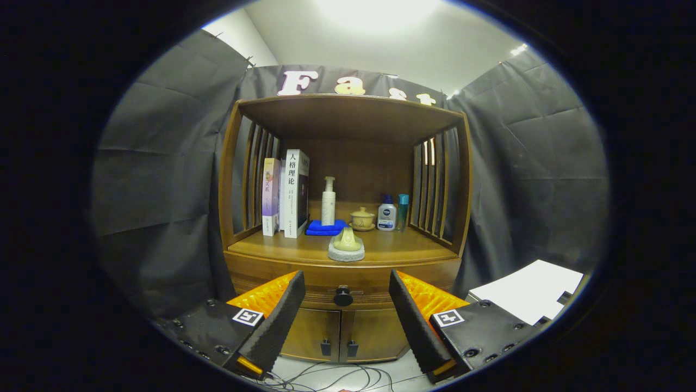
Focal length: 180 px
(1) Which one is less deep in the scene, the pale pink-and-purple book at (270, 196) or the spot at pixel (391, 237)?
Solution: the pale pink-and-purple book at (270, 196)
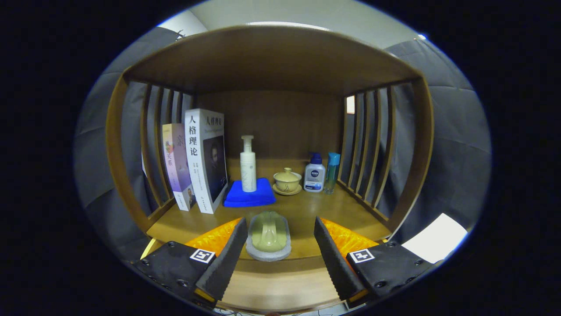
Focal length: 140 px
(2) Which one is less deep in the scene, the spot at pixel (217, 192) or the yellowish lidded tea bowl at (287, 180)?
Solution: the spot at pixel (217, 192)
